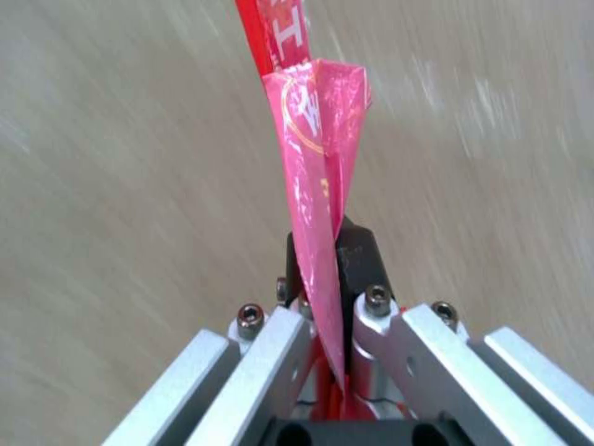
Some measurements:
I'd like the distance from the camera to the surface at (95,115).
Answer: The camera is 29 cm from the surface at (95,115).
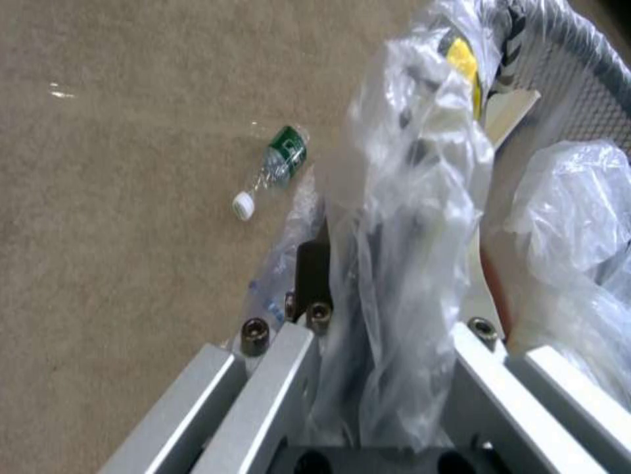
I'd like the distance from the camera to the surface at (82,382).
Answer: The camera is 37 cm from the surface at (82,382).
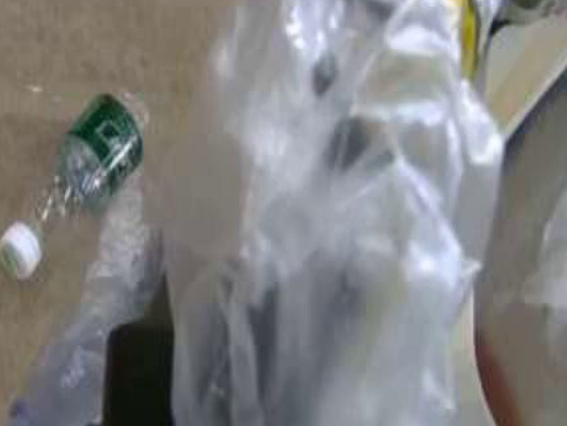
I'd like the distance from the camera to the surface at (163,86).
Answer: The camera is 63 cm from the surface at (163,86).
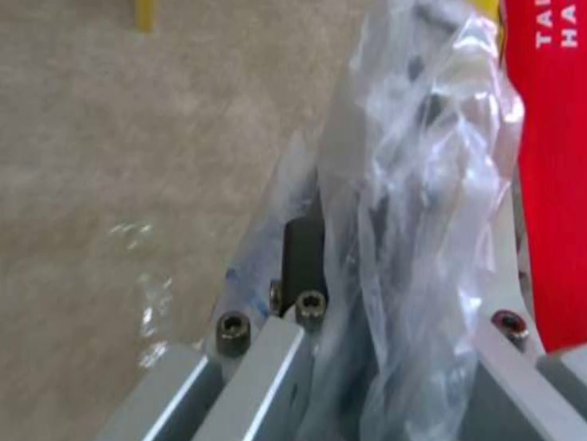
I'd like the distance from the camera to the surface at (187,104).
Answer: The camera is 57 cm from the surface at (187,104).
